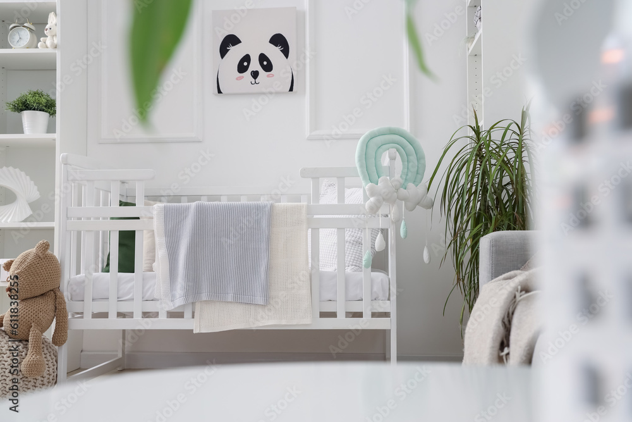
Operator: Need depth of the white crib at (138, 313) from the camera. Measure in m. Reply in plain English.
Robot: The distance from the camera to the white crib at (138, 313) is 2.73 m.
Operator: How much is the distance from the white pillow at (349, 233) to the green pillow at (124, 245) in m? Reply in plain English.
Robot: The distance from the white pillow at (349, 233) to the green pillow at (124, 245) is 0.97 m.
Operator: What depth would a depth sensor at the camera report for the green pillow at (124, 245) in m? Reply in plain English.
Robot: From the lens, the green pillow at (124, 245) is about 3.10 m away.
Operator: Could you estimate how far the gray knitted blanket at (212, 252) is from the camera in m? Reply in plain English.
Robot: The z-distance from the camera to the gray knitted blanket at (212, 252) is 2.72 m.
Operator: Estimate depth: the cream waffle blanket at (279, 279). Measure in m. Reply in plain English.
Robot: From where the picture was taken, the cream waffle blanket at (279, 279) is about 2.71 m away.
